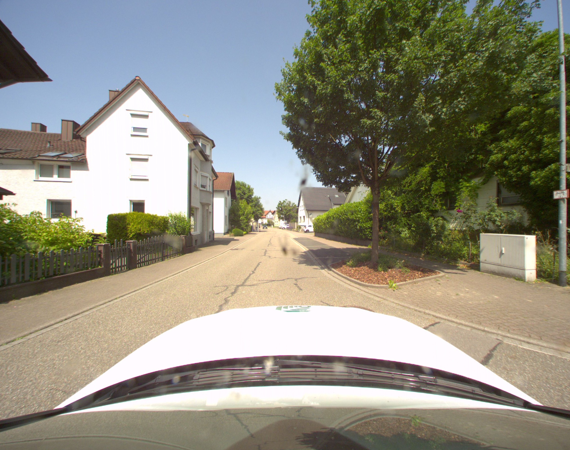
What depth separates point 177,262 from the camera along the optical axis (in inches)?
366

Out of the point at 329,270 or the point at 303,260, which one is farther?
the point at 303,260

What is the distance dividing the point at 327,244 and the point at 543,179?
11.7m

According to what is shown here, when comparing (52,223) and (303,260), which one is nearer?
(52,223)

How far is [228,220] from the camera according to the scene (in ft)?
115

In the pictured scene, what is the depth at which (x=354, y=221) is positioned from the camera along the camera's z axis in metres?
15.2

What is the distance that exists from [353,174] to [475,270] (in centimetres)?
483

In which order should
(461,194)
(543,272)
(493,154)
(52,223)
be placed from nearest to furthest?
(543,272) → (52,223) → (493,154) → (461,194)

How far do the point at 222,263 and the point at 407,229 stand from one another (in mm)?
10301

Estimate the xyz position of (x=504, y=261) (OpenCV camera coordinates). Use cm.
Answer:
(605, 100, 581)

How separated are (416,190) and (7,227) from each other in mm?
15295

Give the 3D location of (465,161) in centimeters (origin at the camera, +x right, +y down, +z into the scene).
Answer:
(833, -288, 975)

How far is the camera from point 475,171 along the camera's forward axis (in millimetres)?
9523

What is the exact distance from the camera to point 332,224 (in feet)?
65.7

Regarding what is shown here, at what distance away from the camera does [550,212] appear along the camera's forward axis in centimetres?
643

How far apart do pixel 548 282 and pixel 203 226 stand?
1789 centimetres

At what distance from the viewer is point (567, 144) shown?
224 inches

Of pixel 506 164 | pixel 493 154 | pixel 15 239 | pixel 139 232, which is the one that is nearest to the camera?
pixel 15 239

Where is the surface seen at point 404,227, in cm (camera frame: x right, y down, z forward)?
(687, 12, 1228)

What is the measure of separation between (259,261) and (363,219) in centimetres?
827

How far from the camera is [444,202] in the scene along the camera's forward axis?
11194 mm

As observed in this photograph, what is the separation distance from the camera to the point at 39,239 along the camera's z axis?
565cm

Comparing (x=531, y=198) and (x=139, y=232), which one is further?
(x=139, y=232)
